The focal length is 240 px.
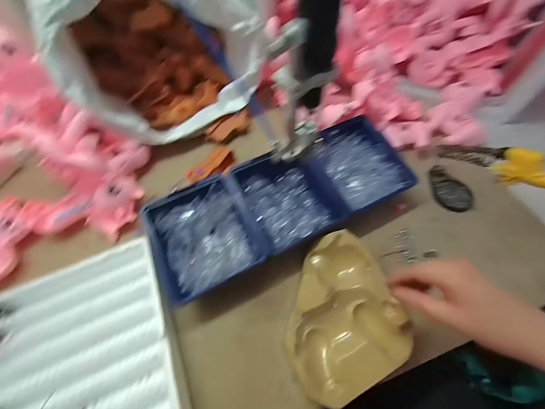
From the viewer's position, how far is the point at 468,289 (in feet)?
0.72

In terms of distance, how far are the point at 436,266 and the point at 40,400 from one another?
0.47 metres

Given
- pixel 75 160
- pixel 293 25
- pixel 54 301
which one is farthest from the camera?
pixel 75 160

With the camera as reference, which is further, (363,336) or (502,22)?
(502,22)

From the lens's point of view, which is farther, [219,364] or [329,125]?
[329,125]

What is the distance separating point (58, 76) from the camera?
0.38 meters

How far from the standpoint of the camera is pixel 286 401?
1.004ft

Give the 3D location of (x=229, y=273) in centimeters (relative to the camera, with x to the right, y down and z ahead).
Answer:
(-6.4, 10.2, 36.3)

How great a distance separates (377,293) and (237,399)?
227 millimetres

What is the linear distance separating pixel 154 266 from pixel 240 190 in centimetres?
17.1

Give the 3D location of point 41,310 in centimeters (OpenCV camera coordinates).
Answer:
(-32.5, 14.8, 34.4)

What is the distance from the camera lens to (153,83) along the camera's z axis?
54.8cm

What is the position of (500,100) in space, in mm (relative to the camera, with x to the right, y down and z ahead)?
(515, -235, 552)

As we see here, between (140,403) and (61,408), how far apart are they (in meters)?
0.09

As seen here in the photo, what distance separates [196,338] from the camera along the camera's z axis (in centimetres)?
34.2

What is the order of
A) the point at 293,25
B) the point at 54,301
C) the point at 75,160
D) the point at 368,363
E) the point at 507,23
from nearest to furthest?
the point at 293,25, the point at 368,363, the point at 54,301, the point at 75,160, the point at 507,23

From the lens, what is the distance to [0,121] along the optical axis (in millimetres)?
530

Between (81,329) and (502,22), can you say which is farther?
(502,22)

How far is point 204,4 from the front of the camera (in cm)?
46.2

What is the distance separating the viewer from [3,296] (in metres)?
0.35

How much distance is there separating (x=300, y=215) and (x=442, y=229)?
0.25 meters

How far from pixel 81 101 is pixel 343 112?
44.1cm

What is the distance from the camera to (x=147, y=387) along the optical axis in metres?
0.31
